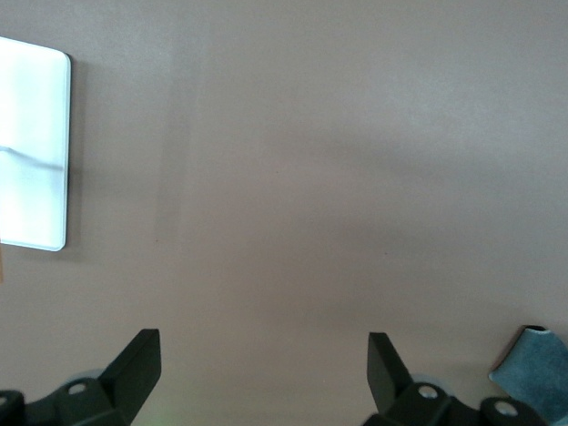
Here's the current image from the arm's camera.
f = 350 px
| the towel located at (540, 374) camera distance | 55.2 cm |
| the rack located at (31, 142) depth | 41.3 cm |
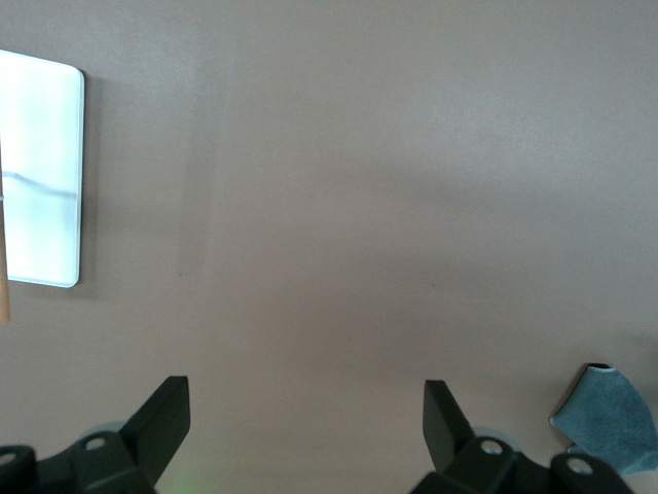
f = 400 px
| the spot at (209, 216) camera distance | 45.5 cm |
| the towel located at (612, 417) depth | 57.6 cm |
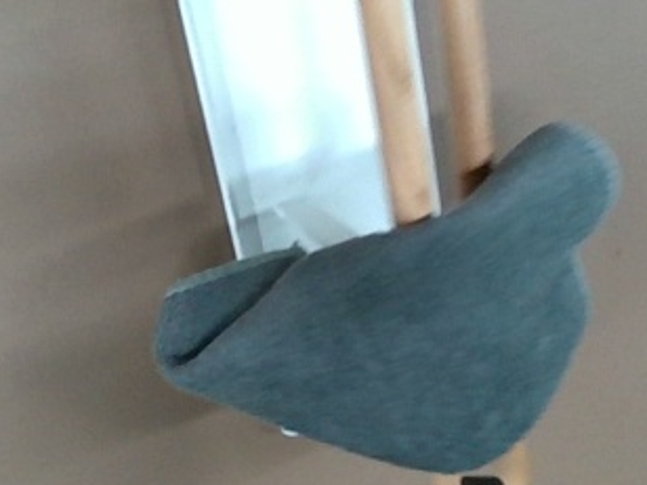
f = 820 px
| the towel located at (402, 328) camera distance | 27.3 cm |
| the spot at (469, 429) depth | 29.3 cm |
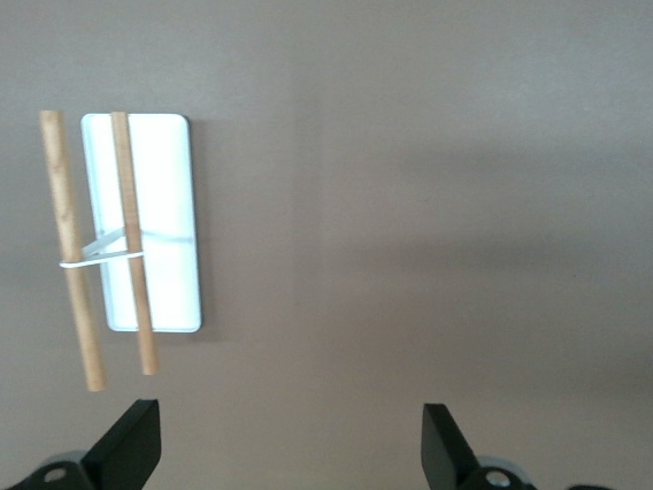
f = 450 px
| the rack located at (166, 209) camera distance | 47.6 cm |
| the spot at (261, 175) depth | 47.0 cm |
